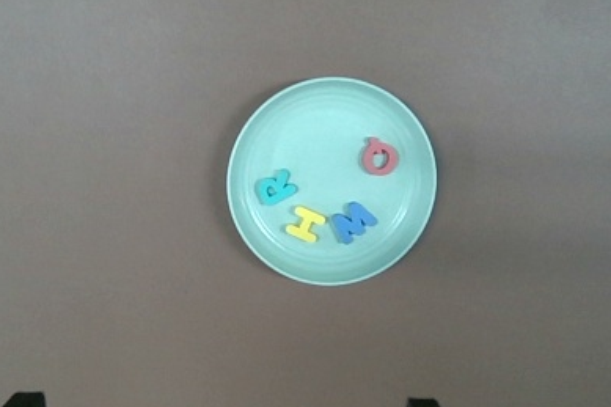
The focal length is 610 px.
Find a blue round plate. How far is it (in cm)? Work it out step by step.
Pixel: (303, 161)
Endpoints: (286, 273), (378, 88)
Size in the image = sqrt((378 - 286)^2 + (273 - 88)^2) = 207 px
Physical size: about 19.8 cm
Distance = focal length * physical size / size in the image = 610 * 19.8 / 207 = 58.3 cm
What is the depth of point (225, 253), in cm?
61.3
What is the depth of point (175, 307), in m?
0.62
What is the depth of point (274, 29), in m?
0.57
